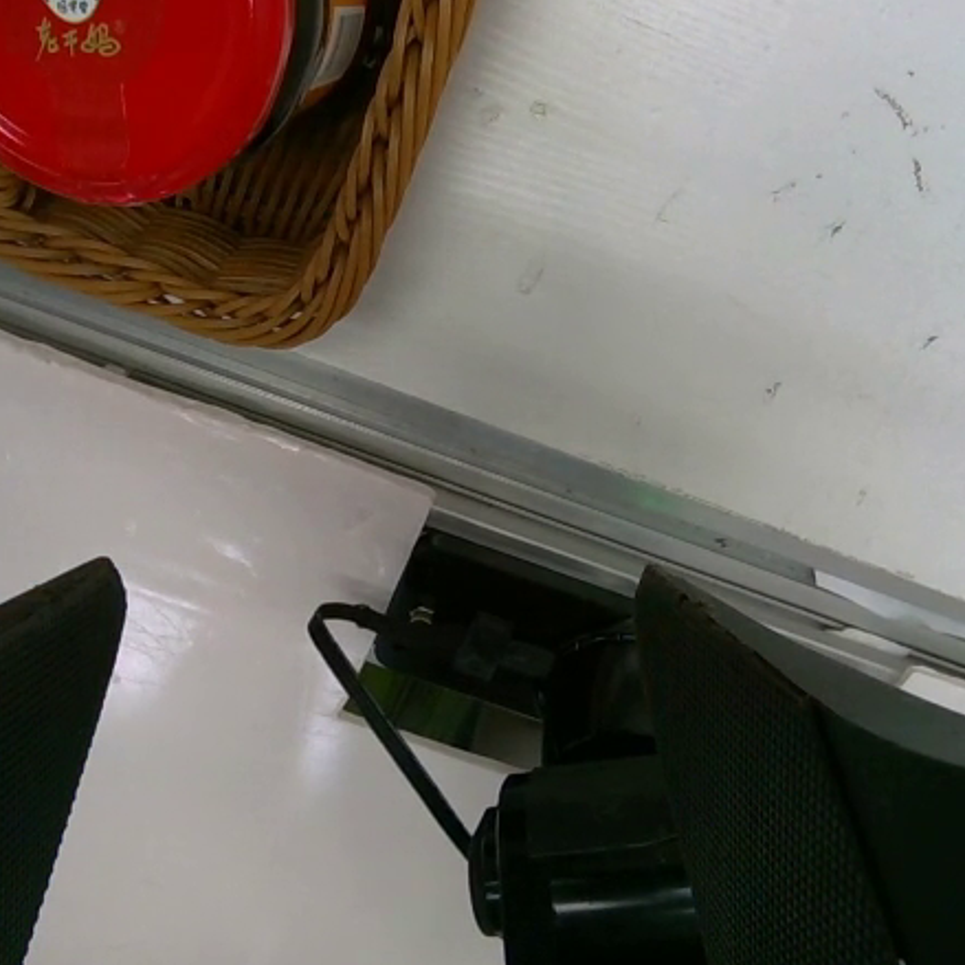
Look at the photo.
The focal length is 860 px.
fingertip advance needed to reach the wicker tray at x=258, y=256 (inches) = 5.6
left or right from the fingertips to the wicker tray = left
